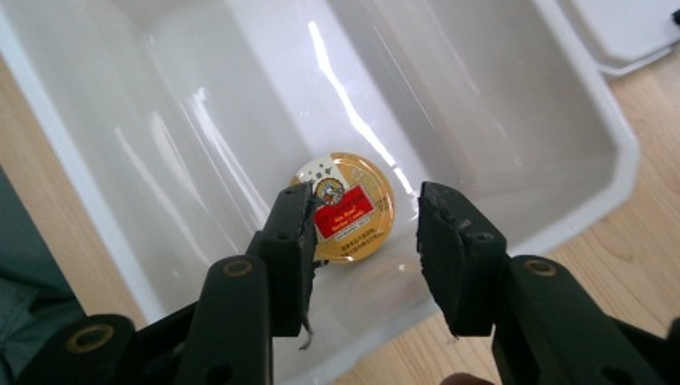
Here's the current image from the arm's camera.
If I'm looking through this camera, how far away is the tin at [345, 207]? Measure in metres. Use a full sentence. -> From the lens, the tin at [345, 207] is about 0.214 m away.
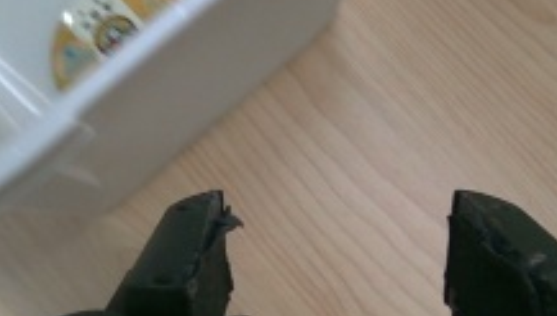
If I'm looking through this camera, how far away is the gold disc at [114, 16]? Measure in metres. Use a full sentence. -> From the lens, the gold disc at [114, 16] is about 0.239 m away.
